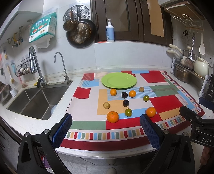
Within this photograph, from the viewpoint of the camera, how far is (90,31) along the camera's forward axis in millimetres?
434

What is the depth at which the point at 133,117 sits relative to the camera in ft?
0.91

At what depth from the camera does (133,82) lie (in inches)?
18.08

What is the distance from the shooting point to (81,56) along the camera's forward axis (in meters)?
0.57

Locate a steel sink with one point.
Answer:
(35, 99)

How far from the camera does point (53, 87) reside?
571 mm

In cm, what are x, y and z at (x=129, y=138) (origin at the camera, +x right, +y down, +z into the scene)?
(7.1, 14.3, 20.8)

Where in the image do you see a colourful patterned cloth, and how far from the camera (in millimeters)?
[158,79], 515 millimeters

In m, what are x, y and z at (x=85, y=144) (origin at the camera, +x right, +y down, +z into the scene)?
(-0.063, 0.158, 0.201)

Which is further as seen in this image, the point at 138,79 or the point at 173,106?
the point at 138,79

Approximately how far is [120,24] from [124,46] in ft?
0.71

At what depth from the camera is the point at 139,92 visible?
398 mm

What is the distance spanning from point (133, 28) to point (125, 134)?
0.72 meters

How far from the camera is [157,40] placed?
53.3cm

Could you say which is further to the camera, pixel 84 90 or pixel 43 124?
pixel 84 90

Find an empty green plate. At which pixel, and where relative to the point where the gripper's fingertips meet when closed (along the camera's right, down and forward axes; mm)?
[119,80], offset (83, -99, 382)

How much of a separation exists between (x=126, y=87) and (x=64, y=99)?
0.33 m

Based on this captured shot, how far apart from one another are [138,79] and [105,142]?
442 mm

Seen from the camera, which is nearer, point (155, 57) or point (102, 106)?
point (102, 106)

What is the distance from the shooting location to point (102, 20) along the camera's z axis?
468 mm
